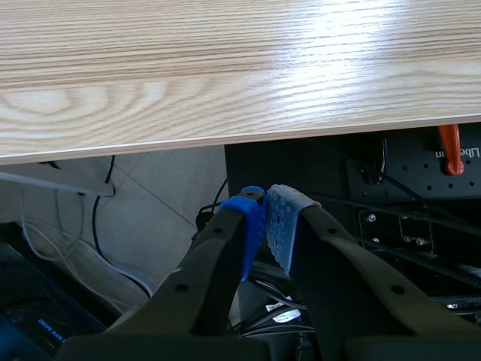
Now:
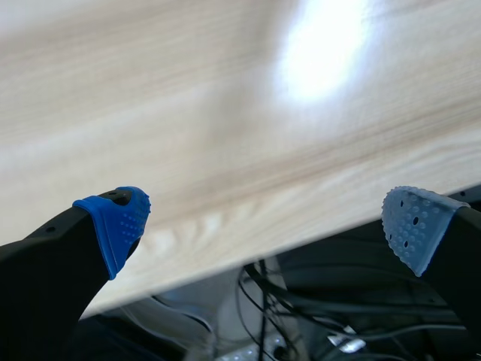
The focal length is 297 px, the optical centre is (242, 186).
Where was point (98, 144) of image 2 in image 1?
out of view
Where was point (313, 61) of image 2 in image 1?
out of view
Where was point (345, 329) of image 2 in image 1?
[286, 297]
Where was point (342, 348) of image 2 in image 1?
[276, 316]
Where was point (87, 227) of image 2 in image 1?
on the gripper
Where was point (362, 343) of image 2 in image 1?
[297, 314]
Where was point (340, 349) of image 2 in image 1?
[273, 317]
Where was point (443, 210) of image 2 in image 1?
on the gripper
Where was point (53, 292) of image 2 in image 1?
on the gripper
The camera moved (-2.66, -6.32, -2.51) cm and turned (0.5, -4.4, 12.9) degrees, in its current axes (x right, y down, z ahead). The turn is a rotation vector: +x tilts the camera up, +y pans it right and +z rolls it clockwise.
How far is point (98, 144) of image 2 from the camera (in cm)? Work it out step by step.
Match in image 1: out of view, so can't triangulate
Depth ≈ 20.0 cm
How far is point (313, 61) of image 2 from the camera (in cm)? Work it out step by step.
Match in image 1: out of view, so can't triangulate
Depth ≈ 19.9 cm
